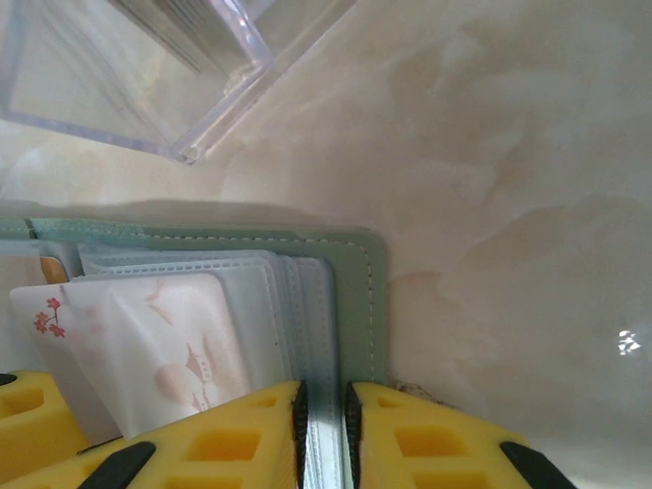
| camera depth of pixel (124, 300) | 9.1 centimeters |
| camera depth of pixel (365, 359) | 8.9 centimeters |
| camera depth of pixel (132, 196) | 10.2 centimeters |
| camera depth of pixel (616, 425) | 7.6 centimeters |
| camera depth of pixel (348, 304) | 8.7 centimeters |
| camera depth of pixel (530, 63) | 6.3 centimeters |
| camera range to pixel (484, 161) | 7.0 centimeters |
| est. distance pixel (365, 359) to pixel (484, 161) | 4.8 centimeters |
